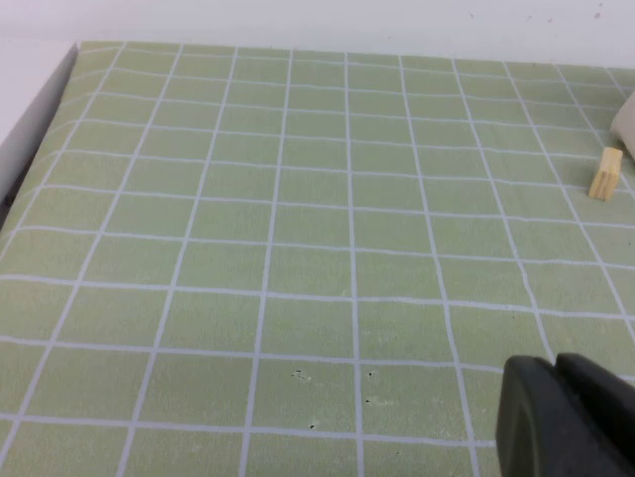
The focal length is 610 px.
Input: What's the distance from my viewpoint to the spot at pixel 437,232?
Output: 38.1 centimetres
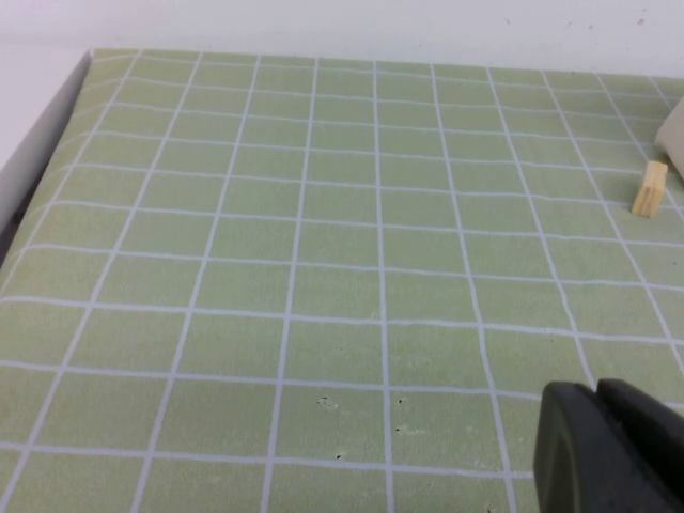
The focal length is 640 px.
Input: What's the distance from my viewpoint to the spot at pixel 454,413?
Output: 29.2 centimetres
